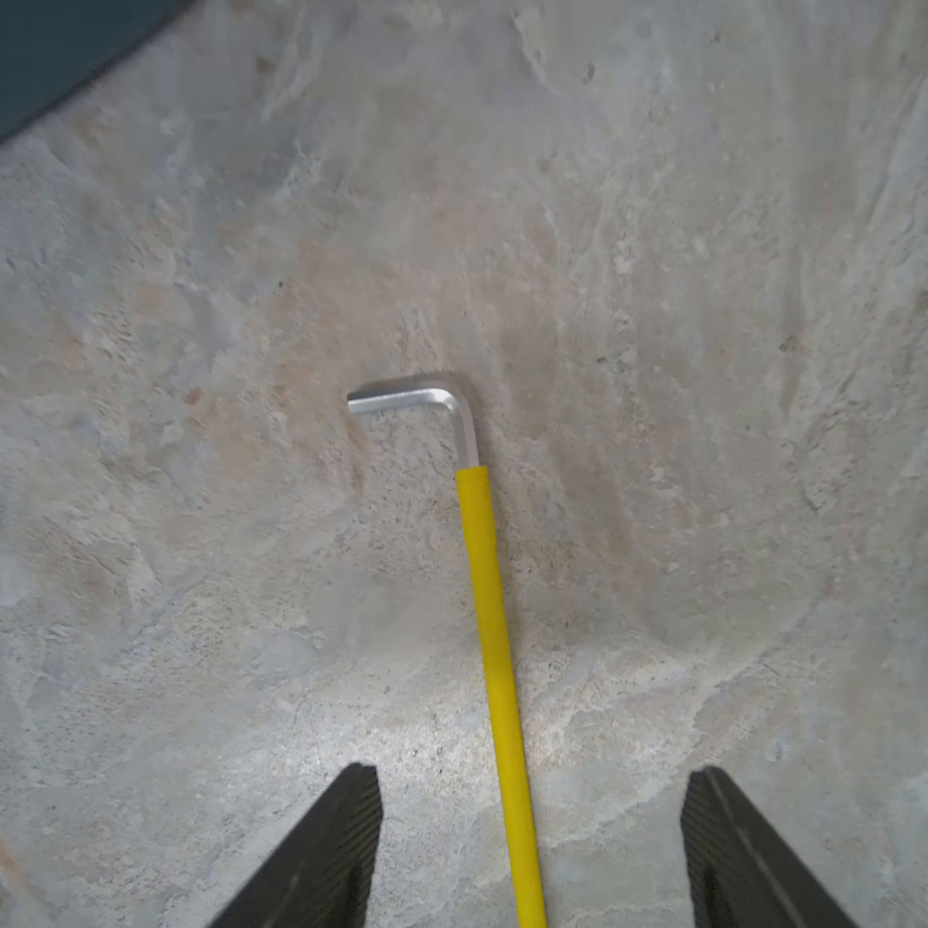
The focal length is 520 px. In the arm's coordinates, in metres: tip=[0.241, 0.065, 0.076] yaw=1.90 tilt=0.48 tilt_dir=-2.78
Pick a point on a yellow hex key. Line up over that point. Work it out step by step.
Yellow hex key: pixel (492, 602)
Spot straight below the gripper: (540, 663)
Offset right in the picture ≈ -0.014 m
Offset up in the picture ≈ 0.018 m
Picture right, in the arm's axes = (cos(yaw), sin(yaw)) = (cos(1.90), sin(1.90)) = (-0.323, 0.946)
Picture up, in the arm's axes = (-sin(yaw), cos(yaw)) = (-0.946, -0.323)
Move = offset right · picture right + offset up · picture up = -0.014 · (-0.323, 0.946) + 0.018 · (-0.946, -0.323) = (-0.013, -0.019) m
Goal = tip + move = (0.241, 0.065) + (-0.013, -0.019) = (0.228, 0.046) m
Length of the move = √((-0.013)² + (-0.019)²) = 0.023 m
Lined up to begin with (within 0.02 m)? 0.023 ≥ 0.02, so no
